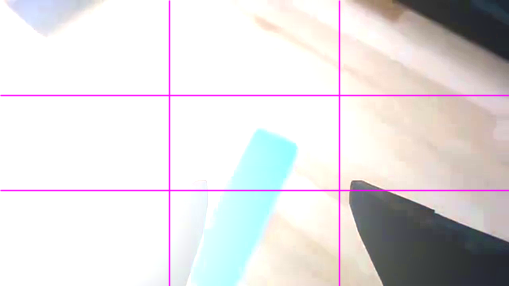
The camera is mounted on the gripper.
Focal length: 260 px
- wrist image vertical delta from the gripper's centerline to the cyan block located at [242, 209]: Down: 1.7cm.
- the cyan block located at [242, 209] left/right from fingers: Left: 1.7cm.
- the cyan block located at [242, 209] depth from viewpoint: 12.5cm.
